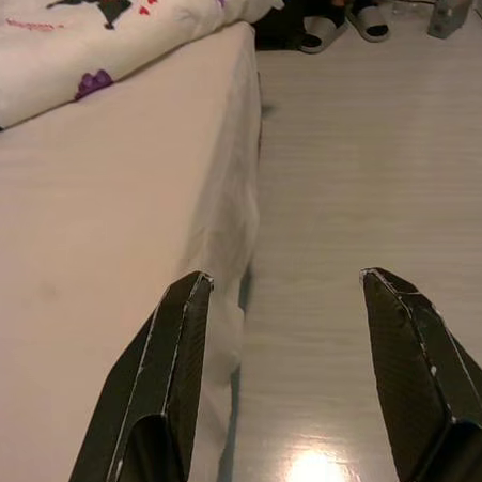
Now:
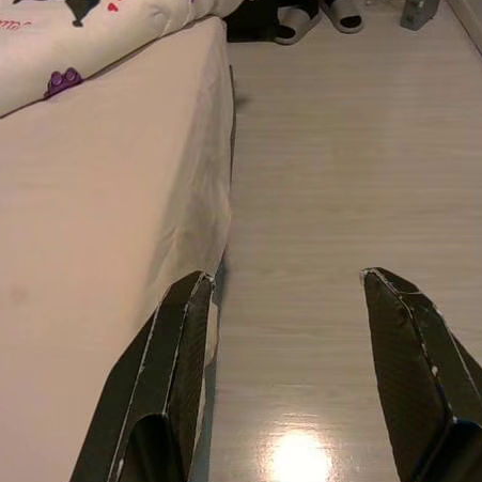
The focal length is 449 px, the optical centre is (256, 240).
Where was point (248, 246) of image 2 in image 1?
[273, 252]
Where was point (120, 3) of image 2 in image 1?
[151, 7]
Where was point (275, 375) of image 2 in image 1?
[300, 385]
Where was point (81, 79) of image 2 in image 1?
[111, 81]
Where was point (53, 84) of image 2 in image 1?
[84, 86]
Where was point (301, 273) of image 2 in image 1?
[328, 280]
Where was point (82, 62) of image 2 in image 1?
[113, 64]
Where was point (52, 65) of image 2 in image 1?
[84, 67]
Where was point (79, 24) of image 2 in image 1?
[111, 26]
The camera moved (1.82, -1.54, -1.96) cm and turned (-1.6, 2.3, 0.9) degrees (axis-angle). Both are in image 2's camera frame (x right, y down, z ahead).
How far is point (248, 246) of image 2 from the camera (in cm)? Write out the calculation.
In image 1: (273, 252)
Lens distortion: small
With the camera's turn undone = (273, 252) rotated by (1.6, -2.3, -0.9) degrees = (255, 239)
Shift in x = 255 - 248 = 7 px, too small to triangulate
Estimated depth ≈ 107.8 cm
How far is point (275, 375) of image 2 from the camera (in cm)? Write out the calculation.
In image 1: (300, 385)
Lens distortion: small
With the camera's turn undone = (300, 385) rotated by (1.6, -2.3, -0.9) degrees = (284, 370)
Shift in x = 284 - 275 = 9 px, too small to triangulate
Estimated depth ≈ 88.5 cm
